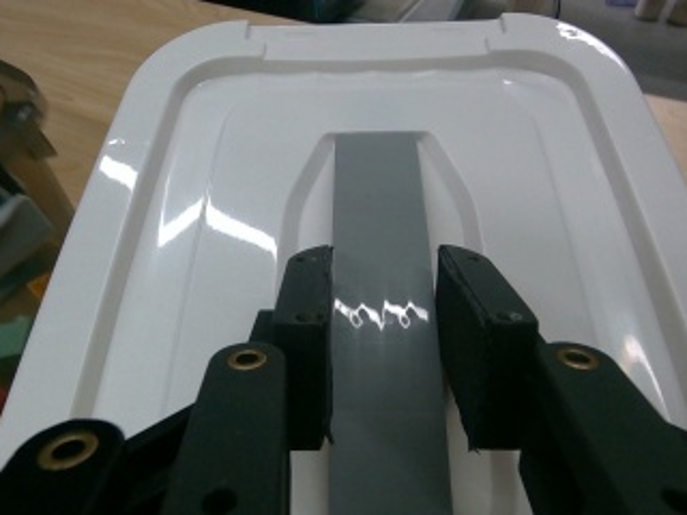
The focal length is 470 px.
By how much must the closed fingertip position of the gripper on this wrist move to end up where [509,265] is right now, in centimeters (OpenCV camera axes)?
(3.1, -0.5, 0.2)

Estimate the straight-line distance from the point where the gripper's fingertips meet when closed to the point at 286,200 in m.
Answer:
0.037

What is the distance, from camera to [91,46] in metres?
0.450

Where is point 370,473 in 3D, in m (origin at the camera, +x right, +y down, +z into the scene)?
(0.005, 0.037, 0.079)

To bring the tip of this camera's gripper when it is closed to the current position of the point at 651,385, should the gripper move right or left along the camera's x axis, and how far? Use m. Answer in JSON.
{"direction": "right", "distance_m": 0.054}

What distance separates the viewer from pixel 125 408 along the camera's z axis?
0.307 ft

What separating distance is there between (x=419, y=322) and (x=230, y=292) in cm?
4.4

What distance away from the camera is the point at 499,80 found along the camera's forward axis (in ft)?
0.541

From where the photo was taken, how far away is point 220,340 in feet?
0.329

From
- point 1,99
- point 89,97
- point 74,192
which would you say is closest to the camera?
point 1,99

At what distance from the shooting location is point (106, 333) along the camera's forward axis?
100 millimetres

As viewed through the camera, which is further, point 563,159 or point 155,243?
point 563,159

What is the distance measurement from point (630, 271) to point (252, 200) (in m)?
0.097

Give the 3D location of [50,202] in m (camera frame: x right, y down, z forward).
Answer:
(-0.107, -0.020, 0.171)

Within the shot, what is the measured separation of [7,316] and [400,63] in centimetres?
16.6

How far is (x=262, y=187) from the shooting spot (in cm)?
13.3

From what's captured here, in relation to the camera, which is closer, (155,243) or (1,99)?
(155,243)

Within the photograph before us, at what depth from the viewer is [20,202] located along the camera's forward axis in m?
0.141

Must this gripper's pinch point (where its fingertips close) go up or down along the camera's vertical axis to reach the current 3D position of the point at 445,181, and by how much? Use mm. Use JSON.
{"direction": "up", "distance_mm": 28}

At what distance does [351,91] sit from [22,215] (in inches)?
4.43

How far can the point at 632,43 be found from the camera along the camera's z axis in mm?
1598

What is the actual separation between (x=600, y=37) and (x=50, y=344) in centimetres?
198.6

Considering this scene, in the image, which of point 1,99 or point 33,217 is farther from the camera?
point 1,99

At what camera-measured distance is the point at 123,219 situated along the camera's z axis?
4.53 inches

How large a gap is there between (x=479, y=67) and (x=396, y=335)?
118 millimetres

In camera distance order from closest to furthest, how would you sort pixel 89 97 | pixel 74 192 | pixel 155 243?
1. pixel 155 243
2. pixel 74 192
3. pixel 89 97

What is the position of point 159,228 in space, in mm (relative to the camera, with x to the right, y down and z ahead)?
(-48, -8, 123)
